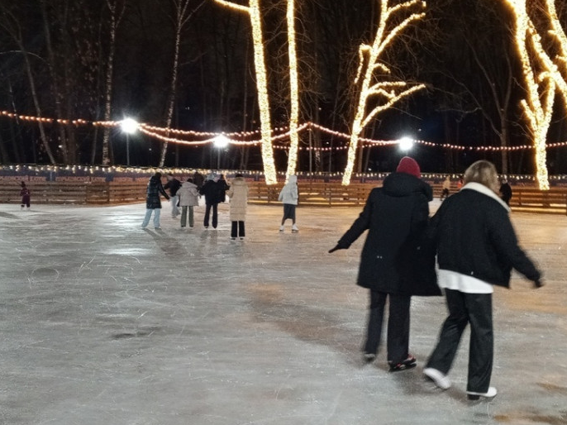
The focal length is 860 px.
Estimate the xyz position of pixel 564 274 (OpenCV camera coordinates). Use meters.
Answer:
(3.83, 0.85, 11.64)

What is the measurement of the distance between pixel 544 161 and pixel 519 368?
2505 cm

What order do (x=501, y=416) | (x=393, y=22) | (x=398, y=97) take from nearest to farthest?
(x=501, y=416) → (x=398, y=97) → (x=393, y=22)

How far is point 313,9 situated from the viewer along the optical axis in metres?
42.9

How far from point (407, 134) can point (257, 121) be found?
35.8 feet

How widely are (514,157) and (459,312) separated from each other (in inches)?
1944

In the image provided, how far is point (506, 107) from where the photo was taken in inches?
1810

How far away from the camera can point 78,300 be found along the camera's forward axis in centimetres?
892

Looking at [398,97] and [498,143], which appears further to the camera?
[498,143]

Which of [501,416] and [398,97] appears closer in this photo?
[501,416]

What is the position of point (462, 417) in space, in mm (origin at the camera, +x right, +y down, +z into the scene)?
(988, 1129, 4734)

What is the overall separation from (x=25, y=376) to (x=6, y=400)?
583mm

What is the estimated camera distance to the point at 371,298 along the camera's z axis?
6.08 m

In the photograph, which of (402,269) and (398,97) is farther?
(398,97)

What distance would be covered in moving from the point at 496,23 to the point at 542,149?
15.0 meters

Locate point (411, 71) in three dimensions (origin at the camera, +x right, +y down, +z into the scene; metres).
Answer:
(6.74, -7.44, 45.15)

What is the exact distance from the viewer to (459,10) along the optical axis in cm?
4345

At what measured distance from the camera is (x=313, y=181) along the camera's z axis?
1475 inches

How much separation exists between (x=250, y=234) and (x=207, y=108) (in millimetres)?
32838

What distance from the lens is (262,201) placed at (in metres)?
34.5

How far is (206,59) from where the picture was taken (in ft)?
162

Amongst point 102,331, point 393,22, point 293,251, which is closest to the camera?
point 102,331

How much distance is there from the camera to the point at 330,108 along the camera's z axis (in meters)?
50.5
